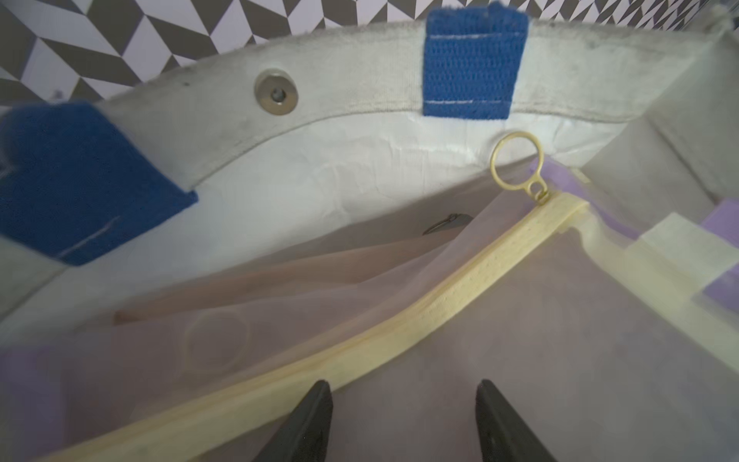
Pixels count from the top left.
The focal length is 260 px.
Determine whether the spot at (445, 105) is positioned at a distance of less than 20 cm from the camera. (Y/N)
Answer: Y
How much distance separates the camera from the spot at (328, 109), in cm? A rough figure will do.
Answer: 11 cm
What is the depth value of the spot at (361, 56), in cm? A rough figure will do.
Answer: 12 cm
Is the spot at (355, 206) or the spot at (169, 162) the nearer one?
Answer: The spot at (169, 162)
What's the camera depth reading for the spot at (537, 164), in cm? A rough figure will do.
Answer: 12 cm
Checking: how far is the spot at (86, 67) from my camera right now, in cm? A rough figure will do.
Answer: 23 cm
